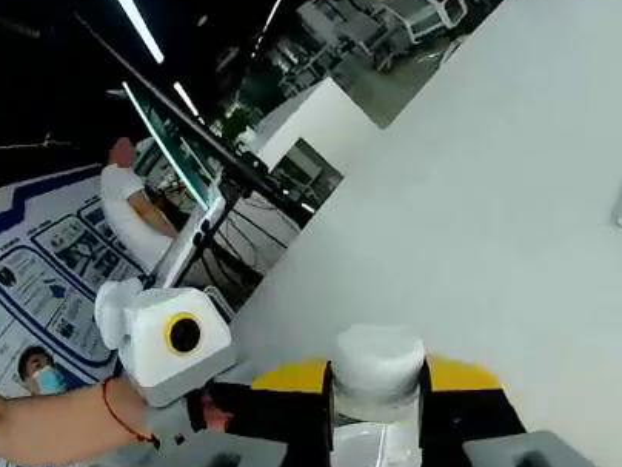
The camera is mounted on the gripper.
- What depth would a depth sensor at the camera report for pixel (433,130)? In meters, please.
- 0.43 m.
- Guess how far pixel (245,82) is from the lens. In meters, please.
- 4.78 m.
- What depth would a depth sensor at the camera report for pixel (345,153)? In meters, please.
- 1.97 m.
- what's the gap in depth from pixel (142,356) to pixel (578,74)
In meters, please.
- 0.08 m.
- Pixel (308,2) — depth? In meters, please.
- 4.13 m.
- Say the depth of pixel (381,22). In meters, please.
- 4.00 m.
